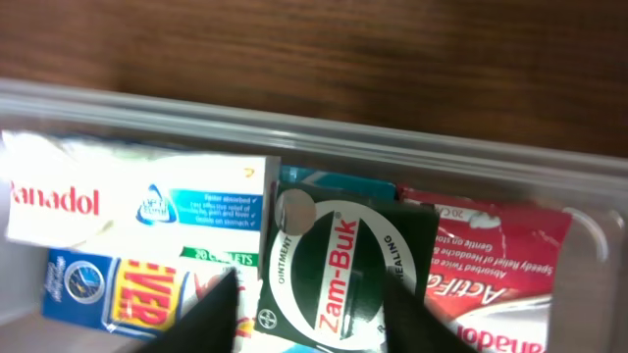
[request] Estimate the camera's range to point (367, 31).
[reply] Approx. 175 mm
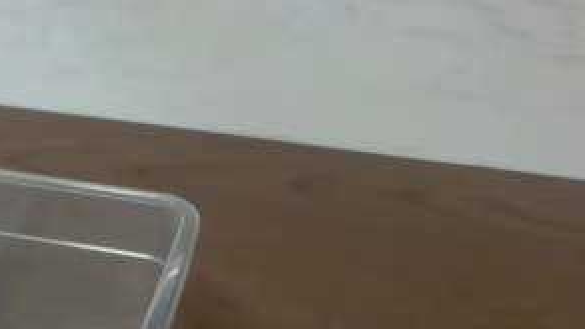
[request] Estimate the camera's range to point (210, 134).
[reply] Approx. 615 mm
